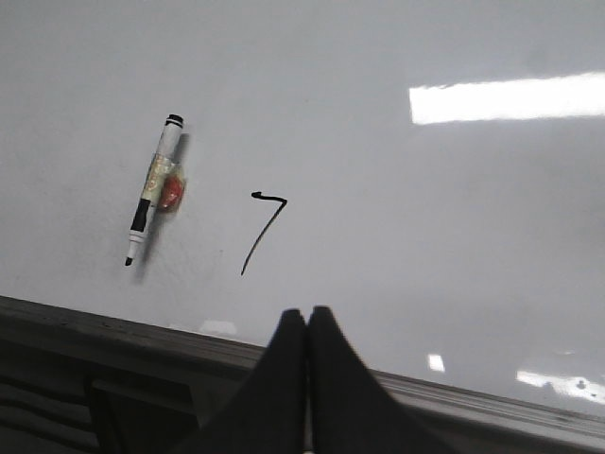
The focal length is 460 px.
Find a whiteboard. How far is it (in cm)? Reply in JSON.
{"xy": [448, 236], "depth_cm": 31.4}
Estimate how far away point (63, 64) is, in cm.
52.1
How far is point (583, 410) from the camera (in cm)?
26.3
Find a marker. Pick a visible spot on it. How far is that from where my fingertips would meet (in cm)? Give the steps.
Where the fingertips would meet: pixel (309, 342), depth ≈ 11.7 cm
Marker: pixel (161, 167), depth ≈ 39.8 cm
Forward = object depth - fingertip depth = 39.8 - 11.7 = 28.1 cm
Right of the fingertips ≈ -12.5 cm
Down from the fingertips ≈ -7.4 cm
Distance = √(forward² + right² + down²) = √(28.1² + (-12.5)² + (-7.4)²) = 31.6 cm
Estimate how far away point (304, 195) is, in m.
0.364
